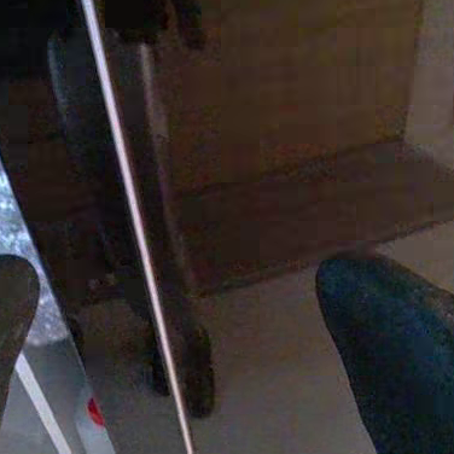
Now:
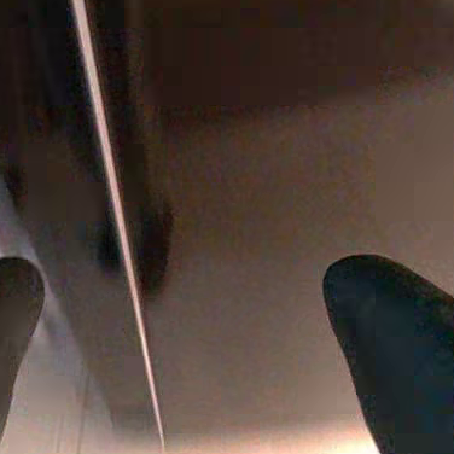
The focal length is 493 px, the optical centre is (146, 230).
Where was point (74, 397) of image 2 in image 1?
out of view
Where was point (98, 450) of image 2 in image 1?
out of view
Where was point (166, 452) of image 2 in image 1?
out of view
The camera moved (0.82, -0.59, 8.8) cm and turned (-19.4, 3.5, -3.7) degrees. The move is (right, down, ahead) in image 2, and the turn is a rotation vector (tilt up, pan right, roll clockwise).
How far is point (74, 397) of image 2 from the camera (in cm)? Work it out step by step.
In image 1: out of view, so can't triangulate
Depth by eye ≈ 71.4 cm
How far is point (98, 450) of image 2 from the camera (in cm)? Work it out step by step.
In image 1: out of view, so can't triangulate
Depth by eye ≈ 67.0 cm
